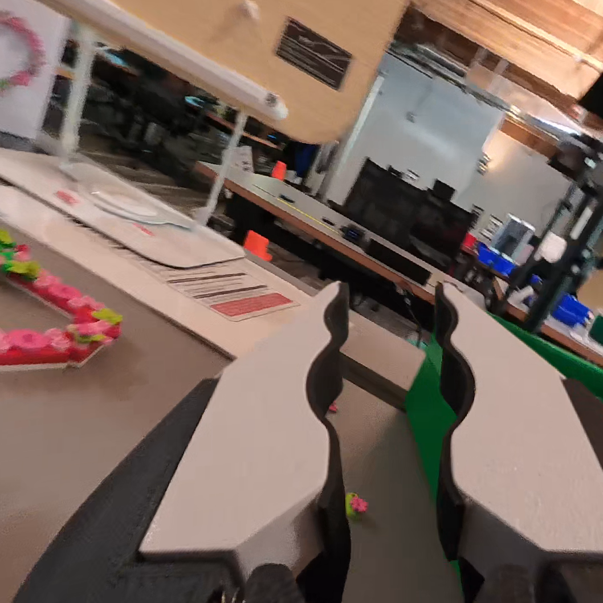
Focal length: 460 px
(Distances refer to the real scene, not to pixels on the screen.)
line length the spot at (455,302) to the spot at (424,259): 2581 mm.
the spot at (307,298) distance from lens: 527 mm.
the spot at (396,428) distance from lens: 337 mm.
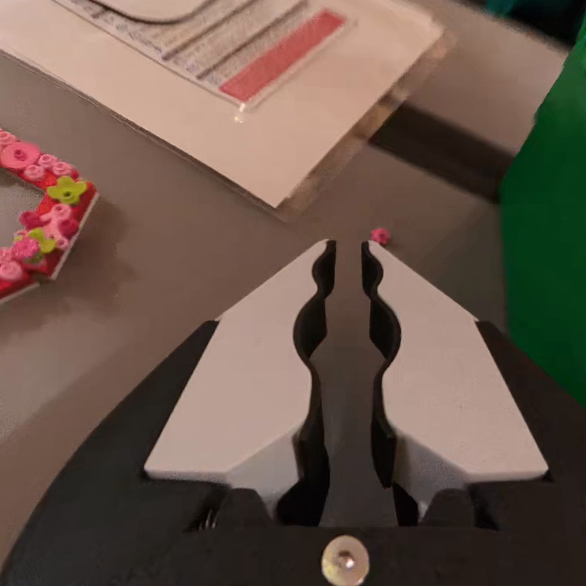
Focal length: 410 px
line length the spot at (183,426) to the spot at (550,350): 140 mm.
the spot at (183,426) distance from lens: 76 mm.
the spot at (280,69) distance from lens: 259 mm.
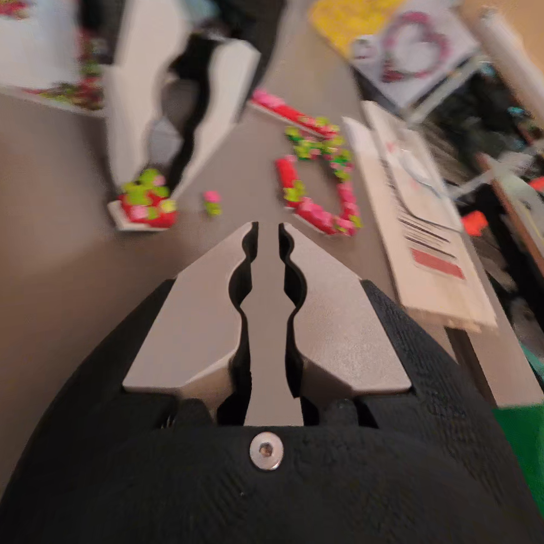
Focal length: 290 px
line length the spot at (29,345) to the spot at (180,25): 157 mm.
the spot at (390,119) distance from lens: 483 mm.
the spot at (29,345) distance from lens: 126 mm.
